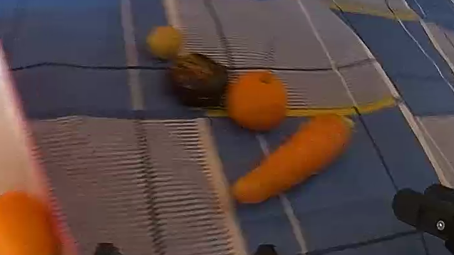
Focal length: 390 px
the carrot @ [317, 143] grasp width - 0.026 meters
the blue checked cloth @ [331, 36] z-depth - 0.329 meters
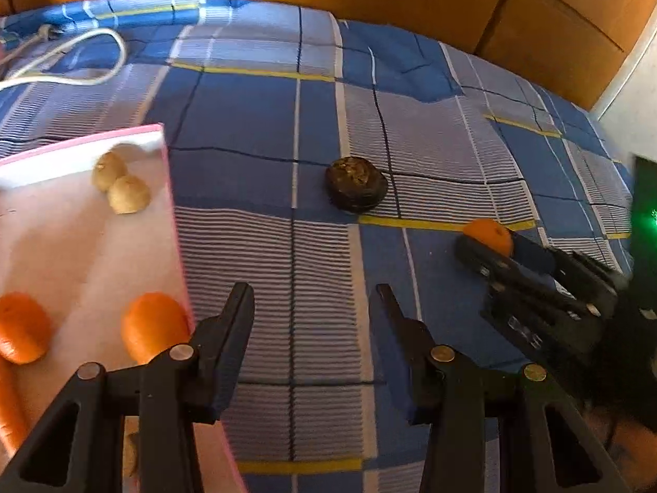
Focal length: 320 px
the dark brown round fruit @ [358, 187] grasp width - 0.042 meters
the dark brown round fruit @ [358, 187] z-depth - 0.210 meters
